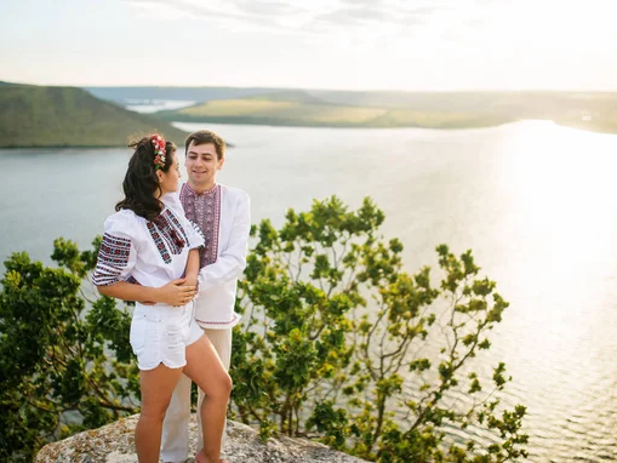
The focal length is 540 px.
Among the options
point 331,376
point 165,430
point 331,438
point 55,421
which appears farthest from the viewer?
point 55,421

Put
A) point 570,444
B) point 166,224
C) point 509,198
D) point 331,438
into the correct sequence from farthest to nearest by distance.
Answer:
point 509,198
point 570,444
point 331,438
point 166,224

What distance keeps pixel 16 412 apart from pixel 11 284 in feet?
8.32

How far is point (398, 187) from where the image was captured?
51.6 meters

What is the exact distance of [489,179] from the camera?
57925mm

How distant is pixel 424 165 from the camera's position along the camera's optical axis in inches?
2651

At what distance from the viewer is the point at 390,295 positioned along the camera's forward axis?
836 centimetres

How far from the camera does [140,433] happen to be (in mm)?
3723

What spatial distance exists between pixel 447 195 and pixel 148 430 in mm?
45817

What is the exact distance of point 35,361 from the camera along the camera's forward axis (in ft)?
22.3

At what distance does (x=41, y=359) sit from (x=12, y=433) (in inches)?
69.1

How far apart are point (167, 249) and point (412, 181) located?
2083 inches

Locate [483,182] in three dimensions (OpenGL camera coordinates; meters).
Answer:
(18.10, 5.10, -56.36)

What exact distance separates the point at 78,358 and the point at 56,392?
2.00 ft

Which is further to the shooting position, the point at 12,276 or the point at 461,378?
the point at 461,378

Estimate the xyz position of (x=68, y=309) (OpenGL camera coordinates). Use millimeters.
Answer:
(-3039, -990, -6744)

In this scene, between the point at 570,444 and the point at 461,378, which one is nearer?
the point at 570,444

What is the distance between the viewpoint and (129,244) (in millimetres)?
3413

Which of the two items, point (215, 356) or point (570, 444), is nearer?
point (215, 356)

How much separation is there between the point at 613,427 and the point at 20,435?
1447cm

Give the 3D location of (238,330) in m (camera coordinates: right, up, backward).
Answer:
(-0.89, -1.26, -6.83)

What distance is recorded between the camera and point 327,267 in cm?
774

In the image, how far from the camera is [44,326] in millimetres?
6554
